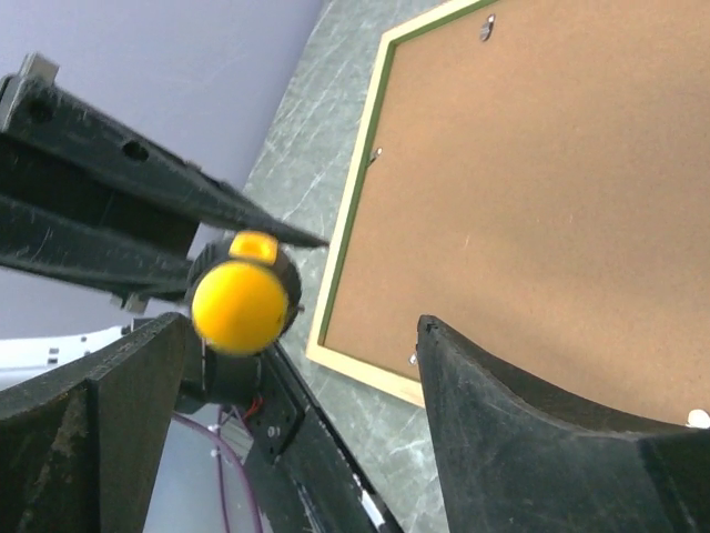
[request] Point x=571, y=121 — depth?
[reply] 12.4 inches
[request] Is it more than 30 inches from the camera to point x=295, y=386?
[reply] No
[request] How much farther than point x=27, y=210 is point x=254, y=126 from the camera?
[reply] 21.5 inches
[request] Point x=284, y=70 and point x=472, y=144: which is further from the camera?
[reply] Point x=284, y=70
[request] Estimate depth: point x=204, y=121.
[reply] 26.3 inches
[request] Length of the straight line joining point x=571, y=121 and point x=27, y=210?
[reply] 12.0 inches
